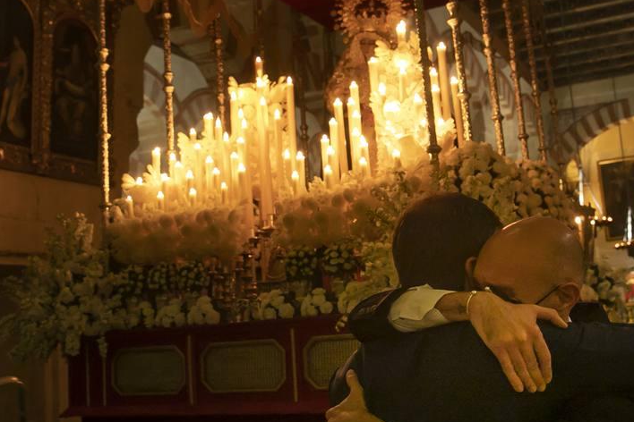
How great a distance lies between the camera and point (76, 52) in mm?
7457

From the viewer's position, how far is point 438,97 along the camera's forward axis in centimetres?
462

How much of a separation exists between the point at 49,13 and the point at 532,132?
34.9 ft

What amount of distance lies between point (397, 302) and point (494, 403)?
22cm

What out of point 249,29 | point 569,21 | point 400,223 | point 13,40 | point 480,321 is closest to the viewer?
point 480,321

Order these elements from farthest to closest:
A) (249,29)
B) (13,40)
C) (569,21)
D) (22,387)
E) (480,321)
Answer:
(569,21), (249,29), (13,40), (22,387), (480,321)

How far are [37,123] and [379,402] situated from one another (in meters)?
6.38

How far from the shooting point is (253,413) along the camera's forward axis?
11.2ft

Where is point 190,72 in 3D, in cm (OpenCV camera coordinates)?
(-215, -238, 1276)

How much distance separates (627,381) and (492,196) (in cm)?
185

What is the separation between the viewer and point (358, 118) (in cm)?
440

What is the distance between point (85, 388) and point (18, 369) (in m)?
3.29

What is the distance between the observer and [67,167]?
7.23 metres

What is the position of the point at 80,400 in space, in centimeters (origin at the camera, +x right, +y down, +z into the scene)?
(-126, 102, 413)

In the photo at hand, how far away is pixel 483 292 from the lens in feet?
3.67

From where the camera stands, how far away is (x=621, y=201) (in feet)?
54.8

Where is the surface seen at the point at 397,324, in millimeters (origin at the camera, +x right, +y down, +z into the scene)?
(131, 183, 1183)

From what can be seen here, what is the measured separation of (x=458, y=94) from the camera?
169 inches

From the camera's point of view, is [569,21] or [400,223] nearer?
[400,223]

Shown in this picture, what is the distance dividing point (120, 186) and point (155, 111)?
5742 mm

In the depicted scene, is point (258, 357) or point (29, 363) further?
point (29, 363)

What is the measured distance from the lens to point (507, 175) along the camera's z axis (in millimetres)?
2951

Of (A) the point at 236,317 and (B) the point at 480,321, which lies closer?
(B) the point at 480,321
